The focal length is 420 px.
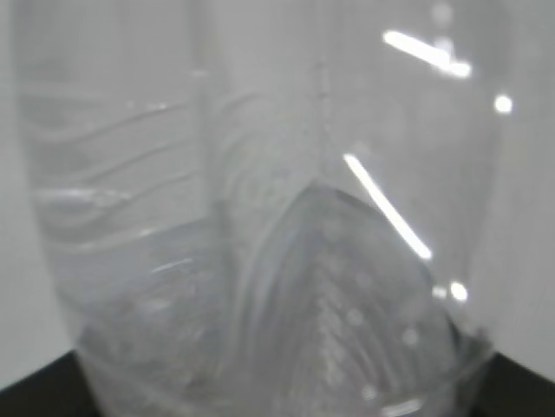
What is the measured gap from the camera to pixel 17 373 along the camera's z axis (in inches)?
12.67

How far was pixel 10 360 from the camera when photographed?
1.042ft

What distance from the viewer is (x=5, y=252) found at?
31.3 centimetres
